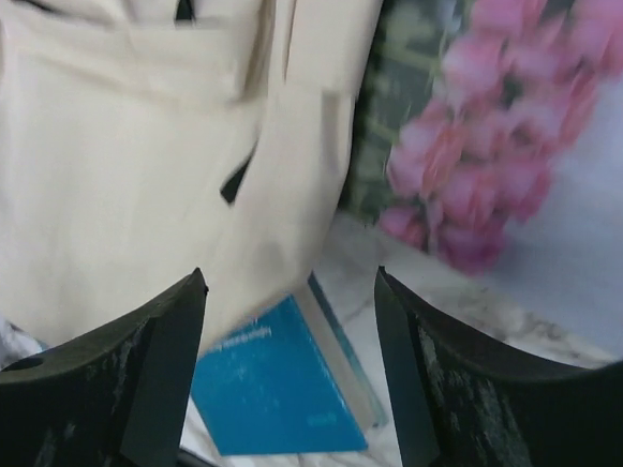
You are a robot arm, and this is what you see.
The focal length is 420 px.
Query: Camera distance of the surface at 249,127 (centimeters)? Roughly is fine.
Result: Approximately 20 centimeters.
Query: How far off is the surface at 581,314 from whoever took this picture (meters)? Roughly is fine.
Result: It's 0.14 meters away.
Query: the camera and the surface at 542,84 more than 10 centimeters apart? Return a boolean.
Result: True
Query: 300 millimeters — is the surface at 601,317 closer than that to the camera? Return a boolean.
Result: True
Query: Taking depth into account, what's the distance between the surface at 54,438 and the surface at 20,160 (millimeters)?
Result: 286 millimeters or so.
